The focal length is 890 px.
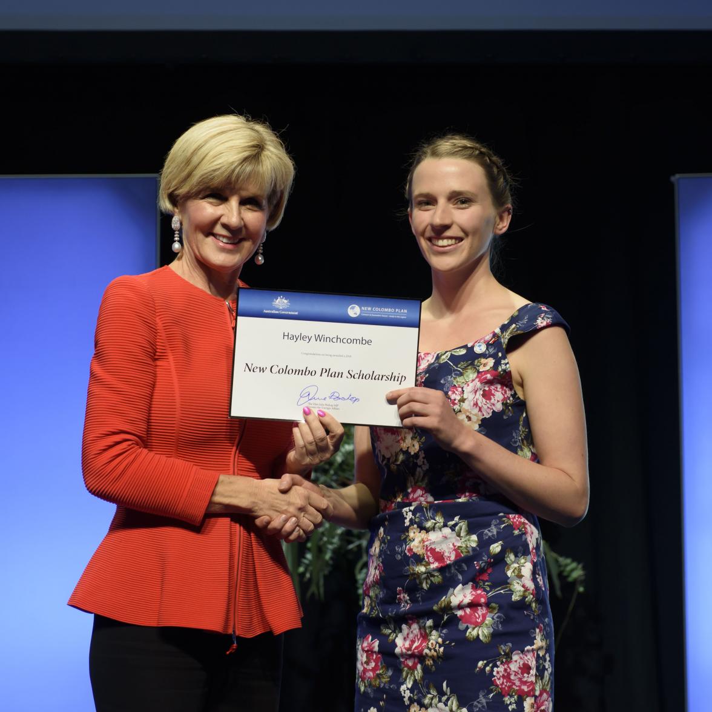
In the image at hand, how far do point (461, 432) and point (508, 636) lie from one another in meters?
0.38

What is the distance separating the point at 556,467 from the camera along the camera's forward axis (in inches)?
66.5

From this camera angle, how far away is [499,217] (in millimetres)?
1899

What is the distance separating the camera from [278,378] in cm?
163

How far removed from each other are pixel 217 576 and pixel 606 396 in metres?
2.78

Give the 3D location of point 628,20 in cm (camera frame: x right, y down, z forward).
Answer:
(116, -143, 381)

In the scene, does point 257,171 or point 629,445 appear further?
point 629,445

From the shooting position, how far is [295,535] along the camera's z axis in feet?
5.56

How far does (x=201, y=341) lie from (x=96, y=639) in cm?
56

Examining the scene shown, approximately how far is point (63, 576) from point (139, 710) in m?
2.14

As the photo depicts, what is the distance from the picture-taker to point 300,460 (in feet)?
5.51

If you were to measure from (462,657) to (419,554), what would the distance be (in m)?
0.20

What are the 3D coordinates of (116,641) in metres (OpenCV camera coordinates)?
(-0.42, 0.50, 1.56)

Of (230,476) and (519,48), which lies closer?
(230,476)

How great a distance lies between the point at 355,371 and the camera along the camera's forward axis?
1.65 metres

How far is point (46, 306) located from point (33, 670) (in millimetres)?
1433

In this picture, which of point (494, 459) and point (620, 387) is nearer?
point (494, 459)

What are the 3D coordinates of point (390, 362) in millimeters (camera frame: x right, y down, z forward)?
(64, 13, 1646)

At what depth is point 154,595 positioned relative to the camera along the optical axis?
5.12ft

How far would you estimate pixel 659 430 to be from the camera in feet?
13.2

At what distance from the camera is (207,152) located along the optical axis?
66.8 inches
